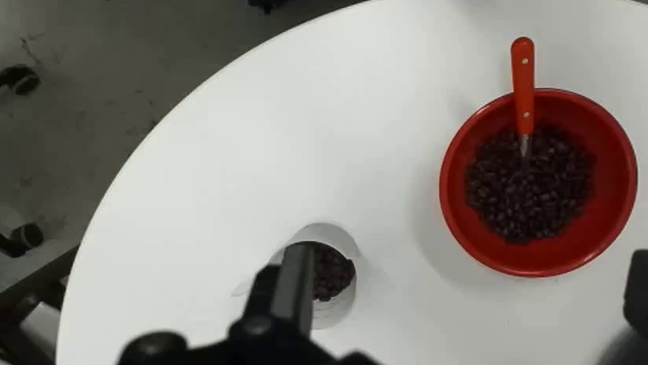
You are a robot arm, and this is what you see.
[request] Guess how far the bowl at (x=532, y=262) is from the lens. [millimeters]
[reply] From the lens, the bowl at (x=532, y=262) is about 504mm away.
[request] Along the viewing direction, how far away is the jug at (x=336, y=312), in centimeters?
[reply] The range from the camera to the jug at (x=336, y=312) is 58.6cm.
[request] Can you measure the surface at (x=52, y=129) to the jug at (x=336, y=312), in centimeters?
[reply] The estimated distance from the jug at (x=336, y=312) to the surface at (x=52, y=129) is 119.7cm.
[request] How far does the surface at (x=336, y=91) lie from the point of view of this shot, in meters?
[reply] The surface at (x=336, y=91) has a depth from the camera of 0.550m.
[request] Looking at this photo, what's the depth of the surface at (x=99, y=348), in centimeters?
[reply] The depth of the surface at (x=99, y=348) is 63.9cm.
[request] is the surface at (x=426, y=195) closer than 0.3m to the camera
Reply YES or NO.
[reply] NO
